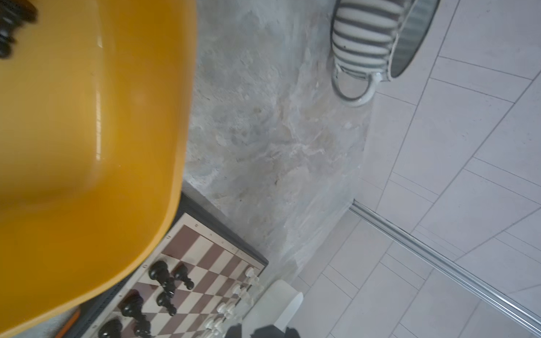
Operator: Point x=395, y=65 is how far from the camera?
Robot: around 29.5 cm
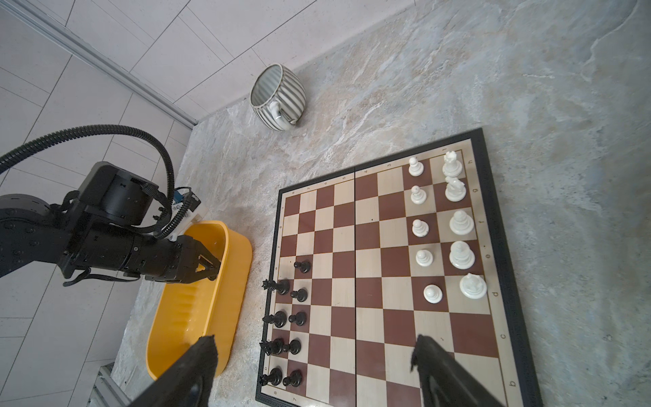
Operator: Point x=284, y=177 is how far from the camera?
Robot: around 42.8 cm
